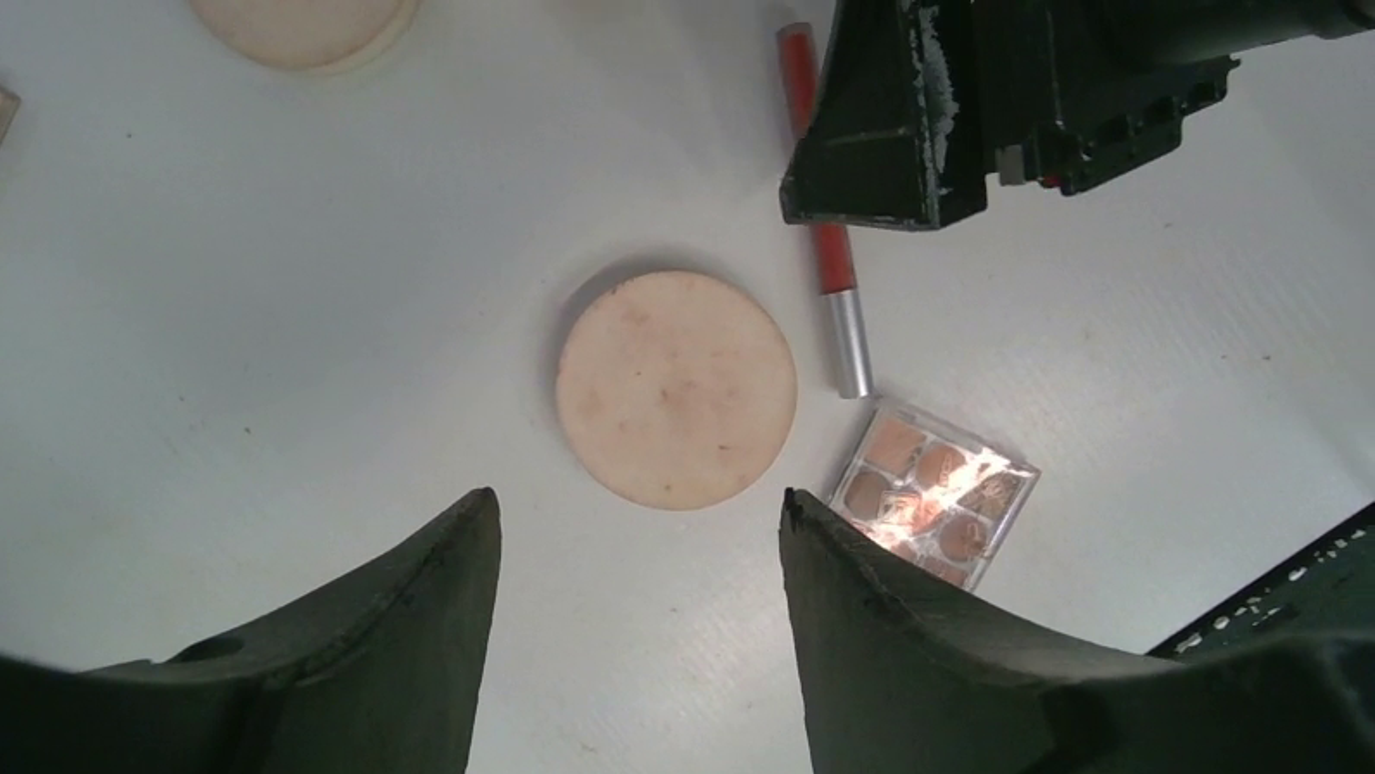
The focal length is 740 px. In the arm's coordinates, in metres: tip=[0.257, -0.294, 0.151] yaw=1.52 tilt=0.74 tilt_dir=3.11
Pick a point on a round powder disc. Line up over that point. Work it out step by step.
Round powder disc: pixel (676, 379)
Where the gripper would land: (646, 417)
Gap right in the picture ≈ 0.011 m
Gap up in the picture ≈ 0.015 m
Picture right, in the arm's axes = (cos(yaw), sin(yaw)) = (cos(1.52), sin(1.52)) = (0.051, 0.999)
Picture up, in the arm's axes = (-sin(yaw), cos(yaw)) = (-0.999, 0.051)
Move = gap right · picture right + gap up · picture up = 0.011 · (0.051, 0.999) + 0.015 · (-0.999, 0.051) = (-0.014, 0.012) m
Target = tip + move = (0.257, -0.294) + (-0.014, 0.012) = (0.243, -0.282) m
Length of the move = √((-0.014)² + 0.012²) = 0.018 m
Already lined up (within 0.02 m)? 0.018 < 0.02, so yes
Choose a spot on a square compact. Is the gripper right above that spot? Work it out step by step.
Square compact: pixel (935, 491)
Where the gripper would land: (646, 417)
Gap right in the picture ≈ 0.113 m
Gap up in the picture ≈ -0.030 m
Picture right, in the arm's axes = (cos(yaw), sin(yaw)) = (cos(1.52), sin(1.52)) = (0.051, 0.999)
Picture up, in the arm's axes = (-sin(yaw), cos(yaw)) = (-0.999, 0.051)
Move = gap right · picture right + gap up · picture up = 0.113 · (0.051, 0.999) + (-0.030) · (-0.999, 0.051) = (0.036, 0.111) m
Target = tip + move = (0.257, -0.294) + (0.036, 0.111) = (0.293, -0.183) m
Length of the move = √(0.036² + 0.111²) = 0.117 m
Lined up (within 0.02 m)? 0.117 ≥ 0.02, so no
